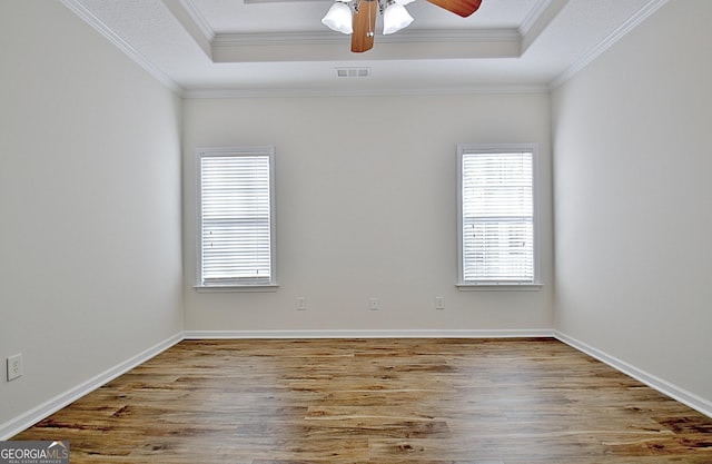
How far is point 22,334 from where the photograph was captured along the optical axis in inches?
95.5

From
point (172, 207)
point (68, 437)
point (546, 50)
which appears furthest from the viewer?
point (172, 207)

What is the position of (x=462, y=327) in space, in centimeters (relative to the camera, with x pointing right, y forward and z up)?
(115, 454, -103)

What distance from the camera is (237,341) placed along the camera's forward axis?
449cm

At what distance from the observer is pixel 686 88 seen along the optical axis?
105 inches

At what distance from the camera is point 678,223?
2758 mm

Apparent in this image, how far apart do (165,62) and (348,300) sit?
293 cm

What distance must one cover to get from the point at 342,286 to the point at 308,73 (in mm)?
2207

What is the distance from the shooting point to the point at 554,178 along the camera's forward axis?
14.7 feet

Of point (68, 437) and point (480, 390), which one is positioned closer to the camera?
point (68, 437)

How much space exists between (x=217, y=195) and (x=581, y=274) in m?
3.77

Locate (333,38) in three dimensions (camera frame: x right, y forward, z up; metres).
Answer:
(-0.21, 3.79, 1.74)

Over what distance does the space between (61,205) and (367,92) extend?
9.96 ft

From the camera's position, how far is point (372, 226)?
4566 millimetres

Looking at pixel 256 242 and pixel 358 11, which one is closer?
pixel 358 11

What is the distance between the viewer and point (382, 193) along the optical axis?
457 cm

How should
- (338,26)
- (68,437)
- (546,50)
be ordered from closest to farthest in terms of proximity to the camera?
(68,437), (338,26), (546,50)

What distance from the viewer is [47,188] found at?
262 cm

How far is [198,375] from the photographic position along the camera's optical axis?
3365 mm

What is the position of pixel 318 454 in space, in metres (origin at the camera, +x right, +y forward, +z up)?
(-0.19, 2.11, -1.12)

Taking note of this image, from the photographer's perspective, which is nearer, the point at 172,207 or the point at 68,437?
the point at 68,437

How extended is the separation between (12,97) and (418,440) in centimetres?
295

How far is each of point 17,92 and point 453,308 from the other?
13.2ft
